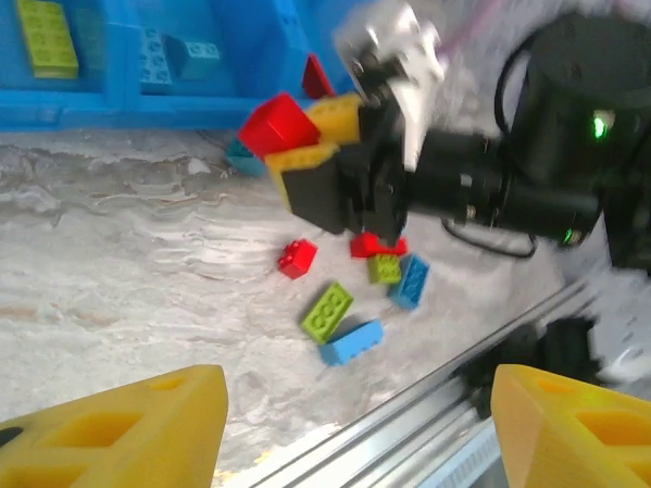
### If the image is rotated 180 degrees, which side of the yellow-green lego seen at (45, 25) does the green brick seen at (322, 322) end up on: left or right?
Left

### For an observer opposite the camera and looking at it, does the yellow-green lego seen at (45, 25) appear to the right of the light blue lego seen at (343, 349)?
Yes

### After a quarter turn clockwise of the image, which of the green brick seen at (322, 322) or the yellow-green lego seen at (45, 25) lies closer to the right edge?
The yellow-green lego

